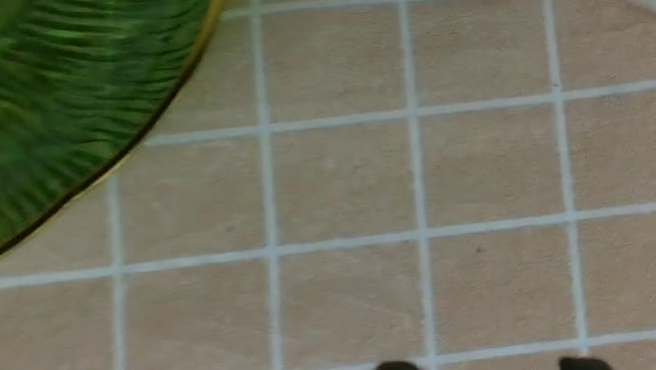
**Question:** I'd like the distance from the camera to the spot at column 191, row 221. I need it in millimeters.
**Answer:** 261

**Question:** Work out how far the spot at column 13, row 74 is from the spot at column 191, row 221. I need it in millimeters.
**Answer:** 60

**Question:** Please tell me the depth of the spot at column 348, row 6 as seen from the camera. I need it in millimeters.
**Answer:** 262

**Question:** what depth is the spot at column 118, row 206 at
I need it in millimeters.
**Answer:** 261

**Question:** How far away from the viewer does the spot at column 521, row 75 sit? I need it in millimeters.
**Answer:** 264

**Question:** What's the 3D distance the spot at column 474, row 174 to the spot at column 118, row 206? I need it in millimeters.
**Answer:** 100

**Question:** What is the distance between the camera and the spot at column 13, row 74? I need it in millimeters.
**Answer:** 256

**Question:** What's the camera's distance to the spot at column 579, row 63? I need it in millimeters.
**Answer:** 264

